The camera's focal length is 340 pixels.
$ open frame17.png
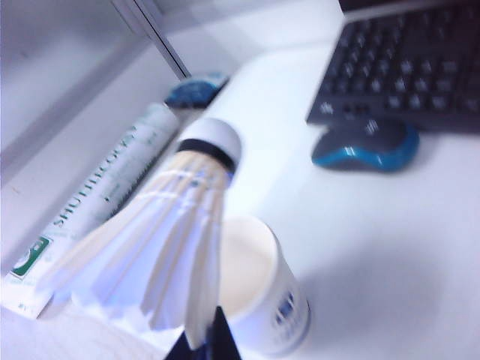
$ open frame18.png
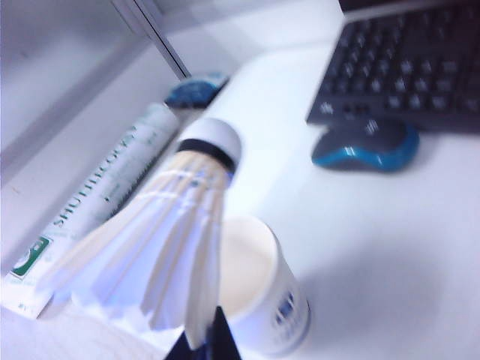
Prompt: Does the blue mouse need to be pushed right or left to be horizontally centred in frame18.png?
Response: left

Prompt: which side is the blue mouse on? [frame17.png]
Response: right

